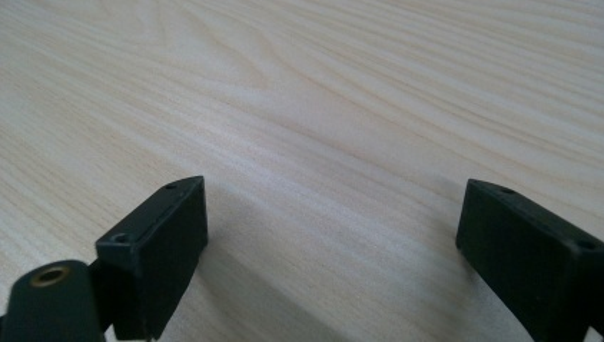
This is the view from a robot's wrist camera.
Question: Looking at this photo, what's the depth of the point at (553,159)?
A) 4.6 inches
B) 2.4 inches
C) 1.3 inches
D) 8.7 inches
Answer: A) 4.6 inches

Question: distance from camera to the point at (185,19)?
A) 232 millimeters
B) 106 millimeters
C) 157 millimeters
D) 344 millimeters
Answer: C) 157 millimeters

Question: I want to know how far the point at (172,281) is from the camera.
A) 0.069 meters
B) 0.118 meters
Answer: A) 0.069 meters

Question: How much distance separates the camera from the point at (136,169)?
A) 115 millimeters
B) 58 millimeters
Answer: A) 115 millimeters

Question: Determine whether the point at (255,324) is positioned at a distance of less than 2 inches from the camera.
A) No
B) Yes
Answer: A) No

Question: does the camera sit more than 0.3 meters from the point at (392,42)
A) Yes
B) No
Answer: B) No

